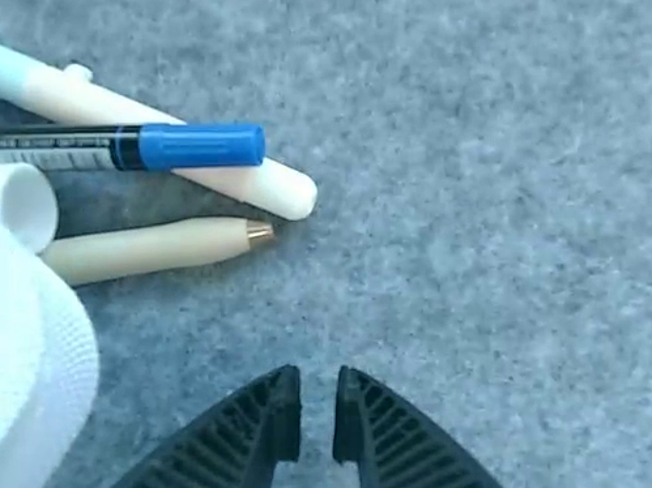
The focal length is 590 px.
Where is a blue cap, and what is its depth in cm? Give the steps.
Position in the image: (170, 146)
Edge pixels: (139, 147), (264, 147)
Size in the image = 264 - 139 = 125 px
Actual size ≈ 2.6 cm
Distance from the camera = focal length × actual size / size in the image = 590 × 2.6 / 125 = 12.3 cm
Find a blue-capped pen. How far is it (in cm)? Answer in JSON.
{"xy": [51, 146], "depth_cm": 12.6}
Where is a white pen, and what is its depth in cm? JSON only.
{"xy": [94, 257], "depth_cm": 13.3}
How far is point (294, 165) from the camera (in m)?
0.143
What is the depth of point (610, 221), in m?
0.139
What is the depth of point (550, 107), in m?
0.144
